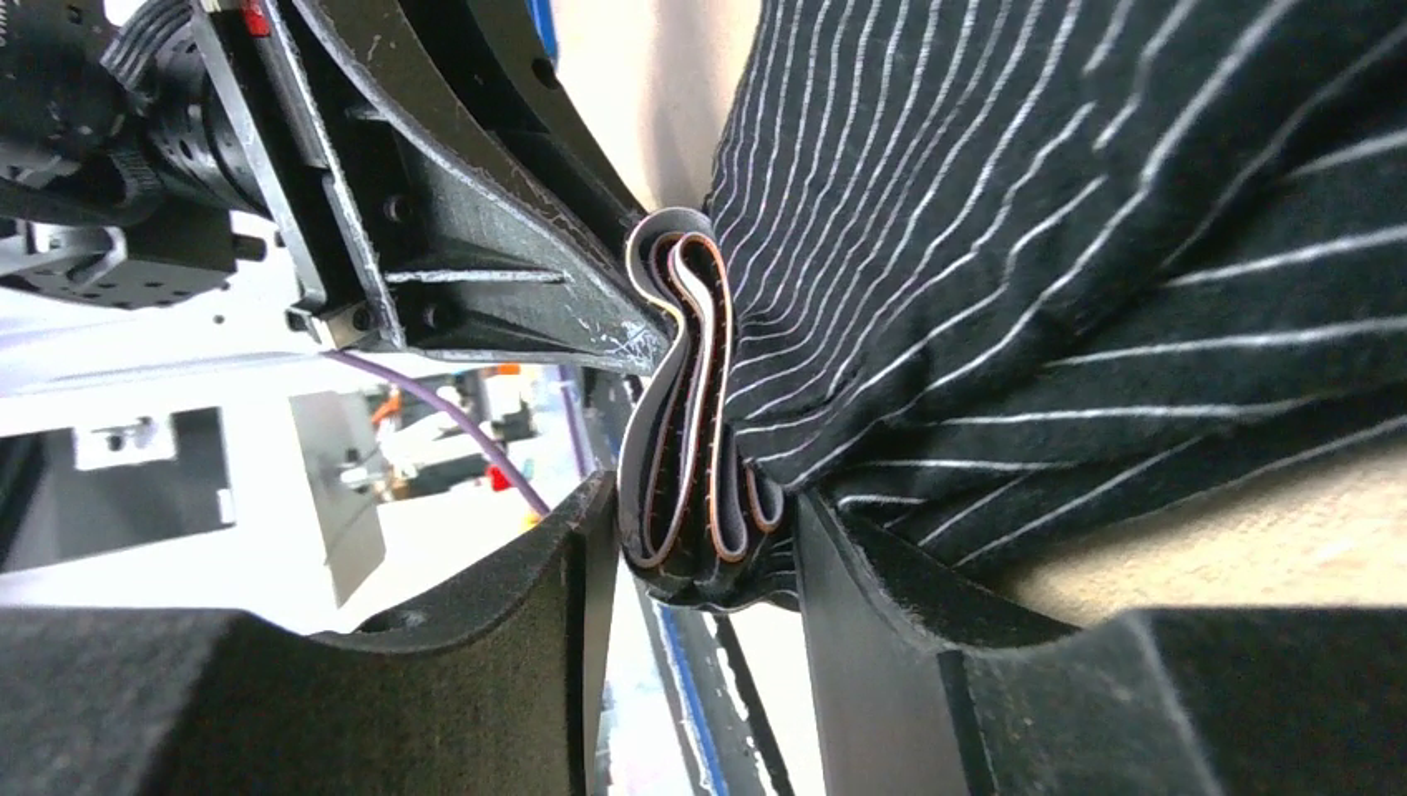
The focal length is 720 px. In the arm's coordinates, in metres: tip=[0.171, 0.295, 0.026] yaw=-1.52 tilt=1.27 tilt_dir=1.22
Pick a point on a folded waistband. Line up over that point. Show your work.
Folded waistband: at (689, 415)
Spot straight below the gripper: (709, 483)
Gap right in the image ≈ -0.005 m
Gap up in the image ≈ 0.014 m
Image right, in the arm's axes = (cos(yaw), sin(yaw)) = (cos(-1.52), sin(-1.52)) = (0.051, -0.999)
Image up, in the arm's axes = (-sin(yaw), cos(yaw)) = (0.999, 0.051)
Move = gap right × image right + gap up × image up = -0.005 × (0.051, -0.999) + 0.014 × (0.999, 0.051) = (0.014, 0.006) m
New position = tip + move = (0.171, 0.295) + (0.014, 0.006) = (0.185, 0.301) m
Length of the move = √(0.014² + 0.006²) = 0.015 m
Lined up to begin with (within 0.02 m)? 0.015 < 0.02, so yes
